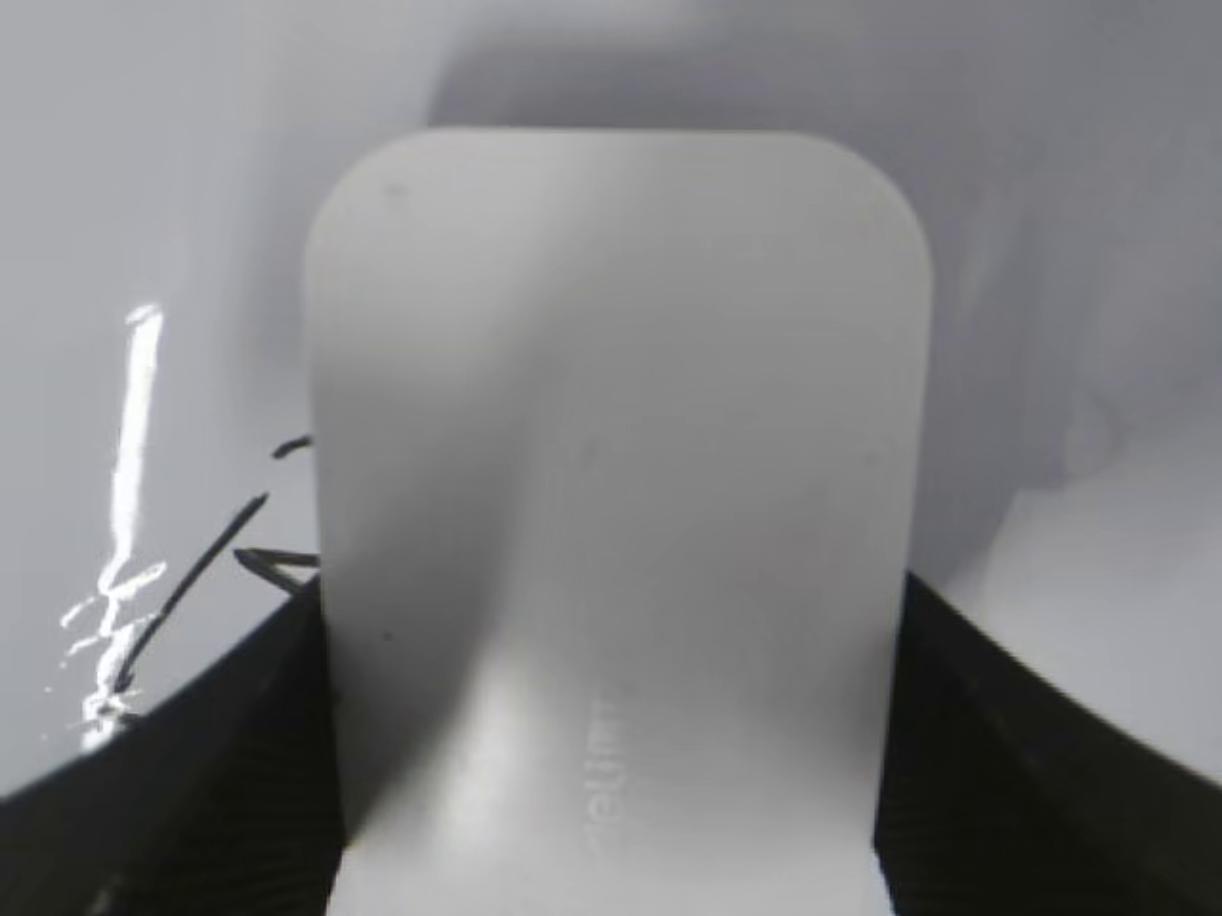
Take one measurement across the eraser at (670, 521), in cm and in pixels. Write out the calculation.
Actual size ≈ 6.1 cm
Opposite edges: (319, 521), (909, 521)
Size in the image = 909 − 319 = 590 px
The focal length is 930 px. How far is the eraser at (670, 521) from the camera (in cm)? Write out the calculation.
Distance = focal length × actual size ÷ size in the image = 930 × 6.1 ÷ 590 = 9.6 cm
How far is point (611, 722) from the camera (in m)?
0.102
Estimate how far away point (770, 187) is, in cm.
8.9
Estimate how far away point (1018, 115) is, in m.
0.107
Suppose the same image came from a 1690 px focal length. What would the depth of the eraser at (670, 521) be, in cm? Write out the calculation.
Distance = focal length × actual size ÷ size in the image = 1690 × 6.1 ÷ 590 = 17.5 cm
